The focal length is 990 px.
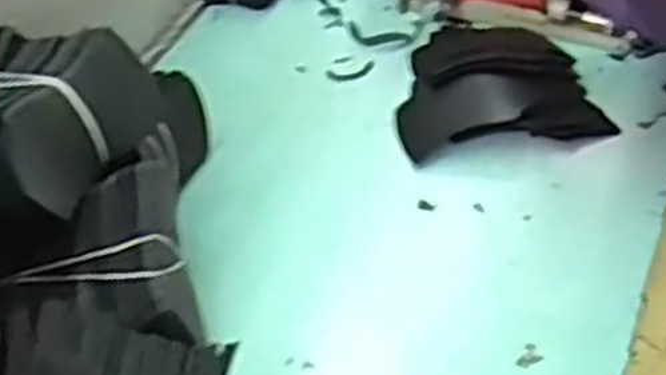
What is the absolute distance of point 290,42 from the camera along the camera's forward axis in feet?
3.170

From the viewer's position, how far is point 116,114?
69.4cm

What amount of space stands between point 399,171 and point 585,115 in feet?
0.592

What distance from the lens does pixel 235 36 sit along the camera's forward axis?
973 millimetres

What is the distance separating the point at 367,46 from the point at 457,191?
0.212 metres

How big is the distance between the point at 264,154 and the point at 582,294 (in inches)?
11.50

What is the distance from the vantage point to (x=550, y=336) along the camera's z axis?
2.291 ft

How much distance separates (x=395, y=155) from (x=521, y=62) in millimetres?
160

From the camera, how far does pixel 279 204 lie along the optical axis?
80.7 cm

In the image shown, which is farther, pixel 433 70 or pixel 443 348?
pixel 433 70

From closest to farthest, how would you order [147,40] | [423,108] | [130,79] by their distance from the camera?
[130,79] < [423,108] < [147,40]

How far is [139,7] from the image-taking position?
0.931 metres

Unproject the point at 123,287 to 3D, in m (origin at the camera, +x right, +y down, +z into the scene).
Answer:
(-0.131, 0.064, 0.654)

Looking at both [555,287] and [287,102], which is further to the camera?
[287,102]

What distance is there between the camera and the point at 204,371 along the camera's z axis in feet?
2.026

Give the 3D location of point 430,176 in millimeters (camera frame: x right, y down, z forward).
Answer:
(81, -9, 822)

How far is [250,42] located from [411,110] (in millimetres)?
184

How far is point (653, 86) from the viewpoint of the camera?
0.882 meters

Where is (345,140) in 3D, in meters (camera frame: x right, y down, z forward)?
(0.011, -0.040, 0.860)

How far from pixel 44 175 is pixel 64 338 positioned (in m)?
0.104

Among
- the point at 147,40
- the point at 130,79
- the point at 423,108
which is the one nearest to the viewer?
the point at 130,79

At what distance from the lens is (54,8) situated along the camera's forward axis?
81.3 cm

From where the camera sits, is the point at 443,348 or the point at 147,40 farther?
the point at 147,40
